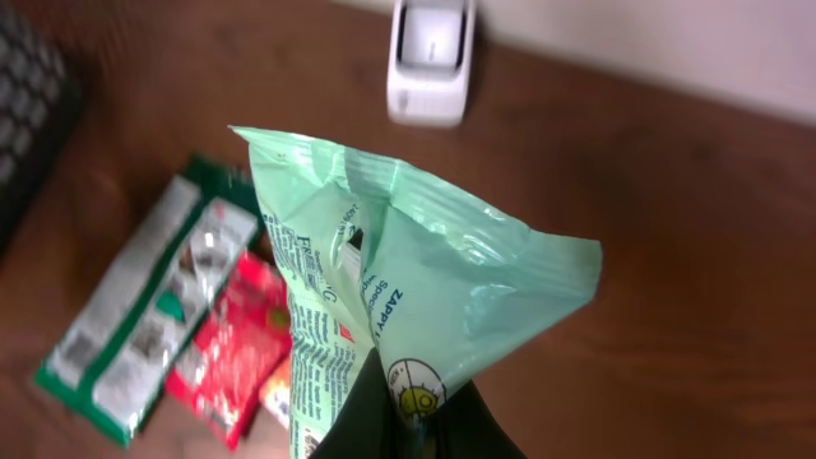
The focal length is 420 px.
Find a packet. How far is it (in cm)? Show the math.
Pixel: (106, 365)
Opposite edges: (79, 412), (236, 178)
Span in the image = √((236 − 79)² + (412 − 178)²) = 282 px
True span ≈ 29.1 cm
Distance from the camera = focal length × true span / span in the image = 420 × 29.1 / 282 = 43.3 cm
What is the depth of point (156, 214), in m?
0.476
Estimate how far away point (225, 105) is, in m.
0.523
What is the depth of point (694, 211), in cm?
45.9
